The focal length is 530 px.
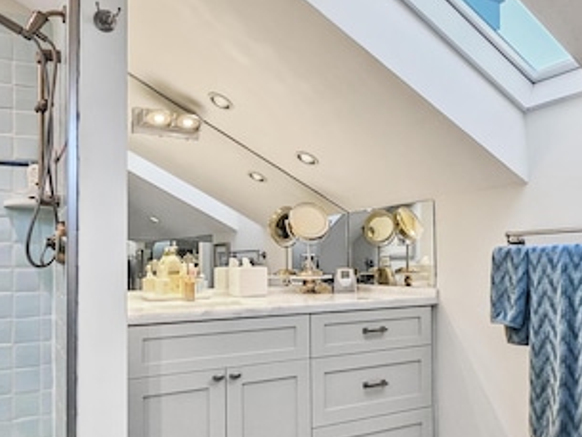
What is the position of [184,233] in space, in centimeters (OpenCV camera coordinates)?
(-52, 9, 257)

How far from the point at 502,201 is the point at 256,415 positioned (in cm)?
131

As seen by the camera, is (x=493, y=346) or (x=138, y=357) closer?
(x=138, y=357)

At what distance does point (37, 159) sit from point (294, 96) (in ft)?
3.66

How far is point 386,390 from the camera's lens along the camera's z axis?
2.23m

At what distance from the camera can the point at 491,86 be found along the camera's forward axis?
6.83 ft

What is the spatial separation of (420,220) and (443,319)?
50cm

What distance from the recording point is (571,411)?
66.5 inches

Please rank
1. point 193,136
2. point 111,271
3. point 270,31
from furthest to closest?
point 193,136, point 270,31, point 111,271

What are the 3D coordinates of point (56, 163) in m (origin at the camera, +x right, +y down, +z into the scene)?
(-0.86, -0.19, 1.99)

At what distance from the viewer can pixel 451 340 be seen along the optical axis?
92.1 inches

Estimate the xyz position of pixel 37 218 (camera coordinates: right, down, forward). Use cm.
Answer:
(-102, 1, 214)

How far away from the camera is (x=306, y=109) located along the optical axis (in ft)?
7.50

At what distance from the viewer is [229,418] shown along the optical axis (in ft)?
6.04

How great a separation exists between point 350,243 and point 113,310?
5.42 ft

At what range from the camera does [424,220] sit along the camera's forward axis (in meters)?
2.56

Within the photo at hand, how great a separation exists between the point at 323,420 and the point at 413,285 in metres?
0.89

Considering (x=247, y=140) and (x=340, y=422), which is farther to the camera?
(x=247, y=140)

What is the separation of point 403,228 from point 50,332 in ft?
5.64

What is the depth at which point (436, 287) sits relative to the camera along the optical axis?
97.5 inches

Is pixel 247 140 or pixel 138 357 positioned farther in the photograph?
pixel 247 140

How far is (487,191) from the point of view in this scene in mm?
2258

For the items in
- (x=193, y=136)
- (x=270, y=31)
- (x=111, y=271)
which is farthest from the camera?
(x=193, y=136)
